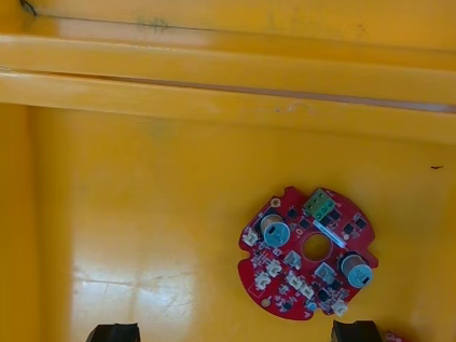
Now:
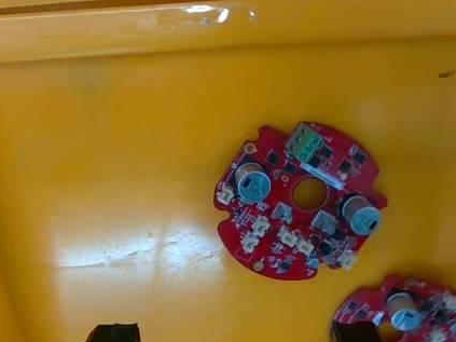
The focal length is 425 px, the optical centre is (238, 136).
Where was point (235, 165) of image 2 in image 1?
[261, 215]
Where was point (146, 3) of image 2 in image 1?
[237, 92]
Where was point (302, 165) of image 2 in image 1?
[314, 223]
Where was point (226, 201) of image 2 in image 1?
[251, 243]
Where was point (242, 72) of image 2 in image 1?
[279, 142]
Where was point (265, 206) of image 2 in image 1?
[280, 252]
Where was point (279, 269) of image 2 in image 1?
[282, 308]
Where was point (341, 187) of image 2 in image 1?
[343, 245]
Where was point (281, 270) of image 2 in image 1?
[284, 309]
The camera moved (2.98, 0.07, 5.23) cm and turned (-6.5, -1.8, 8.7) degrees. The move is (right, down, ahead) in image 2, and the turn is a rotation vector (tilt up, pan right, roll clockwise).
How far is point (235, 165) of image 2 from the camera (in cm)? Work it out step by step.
Same point in image 1: (261, 215)
Lens distortion: small
With the camera's turn undone = (261, 215) rotated by (6.5, 1.8, -8.7) degrees = (282, 161)
Shift in x = 282 − 235 = 47 px
Pixels from centre = 282 − 238 = 44 px
Depth = (focal length × move right − pixels from centre × move ahead) ÷ shift = (425 × 2.98 − 44 × 5.23) ÷ 47 = (1266.5 − 230.12) ÷ 47 = 1036.38 ÷ 47 = 22.1 cm
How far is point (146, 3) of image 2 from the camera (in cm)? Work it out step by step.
Same point in image 1: (237, 92)
Lens distortion: small
With the camera's turn undone = (237, 92) rotated by (6.5, 1.8, -8.7) degrees = (240, 42)
Shift in x = 240 − 146 = 94 px
Pixels from centre = 240 − 238 = 2 px
Depth = (focal length × move right − pixels from centre × move ahead) ÷ shift = (425 × 2.98 − 2 × 5.23) ÷ 94 = (1266.5 − 10.46) ÷ 94 = 1256.04 ÷ 94 = 13.4 cm
